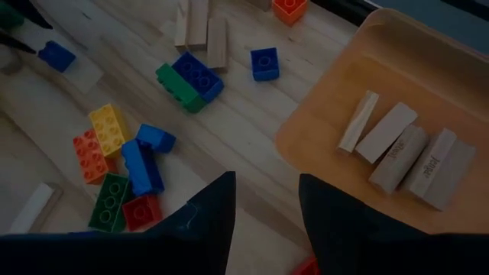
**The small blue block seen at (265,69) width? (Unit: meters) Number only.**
0.031

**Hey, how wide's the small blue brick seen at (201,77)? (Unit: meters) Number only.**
0.028

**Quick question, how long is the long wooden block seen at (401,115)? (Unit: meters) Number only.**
0.074

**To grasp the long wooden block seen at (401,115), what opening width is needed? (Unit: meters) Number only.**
0.024

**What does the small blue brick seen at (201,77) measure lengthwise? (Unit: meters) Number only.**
0.068

